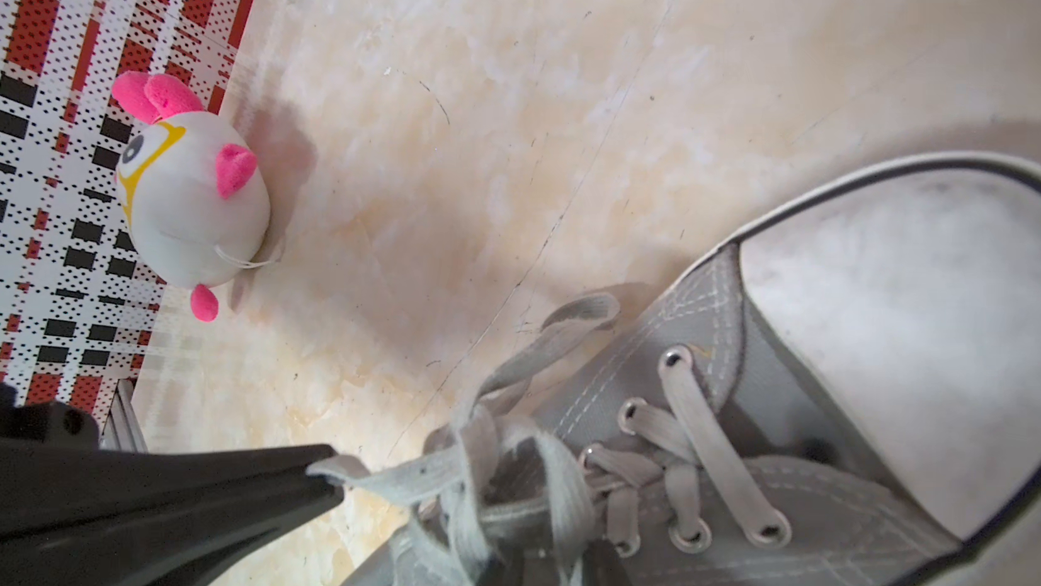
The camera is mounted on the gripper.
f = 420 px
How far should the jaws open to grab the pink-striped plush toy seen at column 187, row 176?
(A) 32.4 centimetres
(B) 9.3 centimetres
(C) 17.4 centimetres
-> (B)
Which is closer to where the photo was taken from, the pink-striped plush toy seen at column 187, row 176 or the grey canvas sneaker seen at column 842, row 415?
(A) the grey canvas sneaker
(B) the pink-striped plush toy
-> (A)
